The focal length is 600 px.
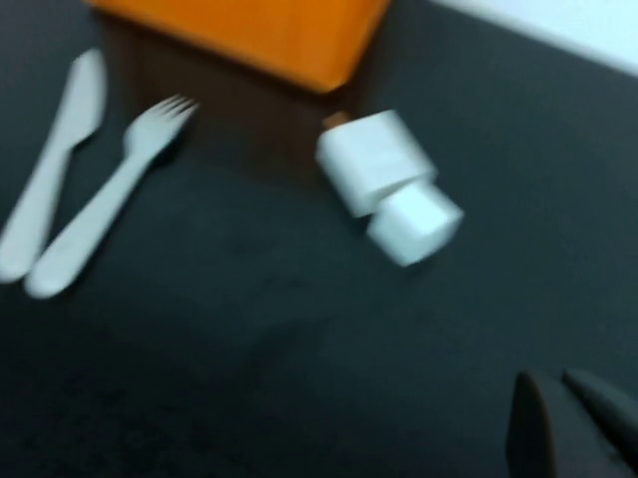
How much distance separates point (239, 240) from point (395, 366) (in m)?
0.115

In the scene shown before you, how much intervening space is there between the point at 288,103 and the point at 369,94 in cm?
5.9

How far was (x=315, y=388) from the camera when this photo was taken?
0.317 m

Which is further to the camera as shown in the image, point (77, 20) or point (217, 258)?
point (77, 20)

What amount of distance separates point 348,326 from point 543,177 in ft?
0.581

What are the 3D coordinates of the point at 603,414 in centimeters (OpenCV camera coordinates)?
(4.6, 2.6, 9.7)

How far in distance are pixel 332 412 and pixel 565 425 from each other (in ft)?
0.750

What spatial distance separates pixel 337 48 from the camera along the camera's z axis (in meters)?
0.388

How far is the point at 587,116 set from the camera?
1.449ft

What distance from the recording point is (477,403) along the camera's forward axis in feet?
1.063

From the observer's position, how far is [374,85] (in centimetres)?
43.2

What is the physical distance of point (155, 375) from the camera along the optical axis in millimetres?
311

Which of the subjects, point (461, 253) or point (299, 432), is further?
point (461, 253)

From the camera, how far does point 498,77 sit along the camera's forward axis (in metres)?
0.451

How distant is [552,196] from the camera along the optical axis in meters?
0.401

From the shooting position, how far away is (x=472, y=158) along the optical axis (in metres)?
0.409

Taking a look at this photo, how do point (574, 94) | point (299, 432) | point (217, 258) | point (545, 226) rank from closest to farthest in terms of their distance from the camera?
point (299, 432)
point (217, 258)
point (545, 226)
point (574, 94)

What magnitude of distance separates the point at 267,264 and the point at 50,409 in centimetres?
13.4

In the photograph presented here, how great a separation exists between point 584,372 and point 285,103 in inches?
9.89

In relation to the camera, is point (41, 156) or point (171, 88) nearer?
point (41, 156)

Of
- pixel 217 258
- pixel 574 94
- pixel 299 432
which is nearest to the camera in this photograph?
pixel 299 432

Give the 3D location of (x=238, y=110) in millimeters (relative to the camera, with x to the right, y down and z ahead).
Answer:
(-52, -95, 405)

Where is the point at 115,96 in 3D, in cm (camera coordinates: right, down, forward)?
(-13.2, -10.2, 39.7)
